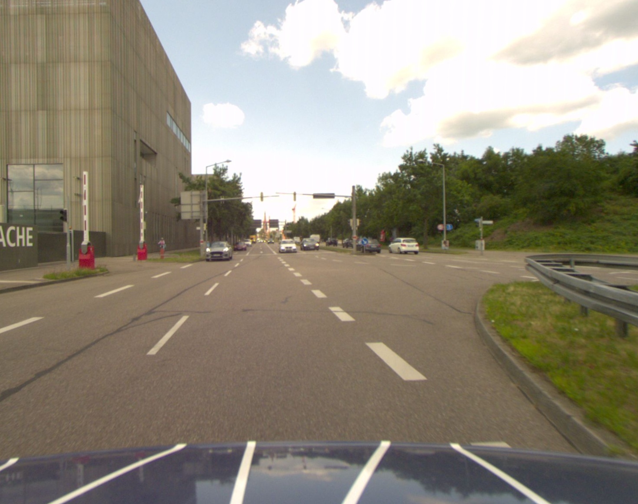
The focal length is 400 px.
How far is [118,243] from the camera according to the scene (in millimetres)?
32422

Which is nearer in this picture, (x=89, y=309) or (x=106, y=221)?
(x=89, y=309)

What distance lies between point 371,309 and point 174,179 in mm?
51666

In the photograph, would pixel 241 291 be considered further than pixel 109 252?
No

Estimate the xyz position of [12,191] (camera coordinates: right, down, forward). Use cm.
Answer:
(-2641, -519, 2994)

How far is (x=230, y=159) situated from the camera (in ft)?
138

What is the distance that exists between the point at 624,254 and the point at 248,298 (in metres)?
39.2

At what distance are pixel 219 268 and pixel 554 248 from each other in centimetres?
3571

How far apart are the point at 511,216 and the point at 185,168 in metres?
48.2

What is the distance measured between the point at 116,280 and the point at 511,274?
16.8m

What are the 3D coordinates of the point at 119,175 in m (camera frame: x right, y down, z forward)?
(-17.90, -6.80, 32.67)

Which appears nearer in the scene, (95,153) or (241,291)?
(241,291)

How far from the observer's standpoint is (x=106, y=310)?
914 centimetres

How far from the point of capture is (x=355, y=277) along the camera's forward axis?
56.0 feet

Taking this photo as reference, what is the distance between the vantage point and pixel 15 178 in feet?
101

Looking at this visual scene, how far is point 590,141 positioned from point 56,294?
259 ft

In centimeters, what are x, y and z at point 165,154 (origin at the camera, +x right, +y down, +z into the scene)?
(-2052, -1286, 4949)

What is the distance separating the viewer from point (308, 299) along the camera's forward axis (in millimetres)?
11050

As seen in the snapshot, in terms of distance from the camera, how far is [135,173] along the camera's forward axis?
121 feet

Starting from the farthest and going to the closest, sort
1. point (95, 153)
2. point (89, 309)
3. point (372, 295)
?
point (95, 153) → point (372, 295) → point (89, 309)

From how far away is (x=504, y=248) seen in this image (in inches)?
1880

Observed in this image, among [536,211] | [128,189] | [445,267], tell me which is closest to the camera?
[445,267]

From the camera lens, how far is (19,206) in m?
31.4
